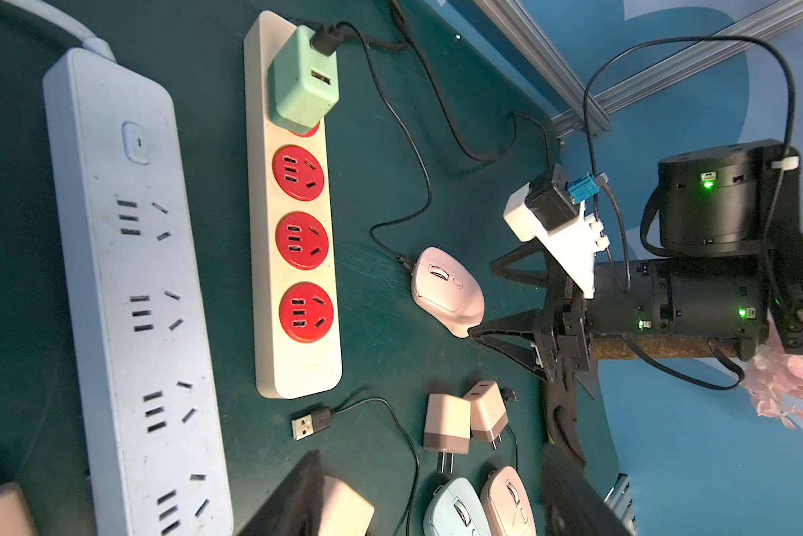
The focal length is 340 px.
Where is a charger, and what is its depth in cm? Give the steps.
Pixel: (303, 84)
Endpoints: (269, 77), (338, 82)
Apparent size = √((338 − 269)² + (82 − 77)²) = 69 px
True size ≈ 4.2 cm
Depth = focal length × true size ÷ apparent size = 340 × 4.2 ÷ 69 = 20.7 cm
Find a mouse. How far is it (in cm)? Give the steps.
Pixel: (445, 291)
Endpoints: (429, 313), (466, 269)
Apparent size = √((466 − 429)² + (313 − 269)²) = 57 px
True size ≈ 5.8 cm
Depth = focal length × true size ÷ apparent size = 340 × 5.8 ÷ 57 = 34.6 cm
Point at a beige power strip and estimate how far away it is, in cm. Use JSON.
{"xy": [291, 267], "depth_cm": 20.9}
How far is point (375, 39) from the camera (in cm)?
34.5
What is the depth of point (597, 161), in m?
0.71
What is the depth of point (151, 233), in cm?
16.1
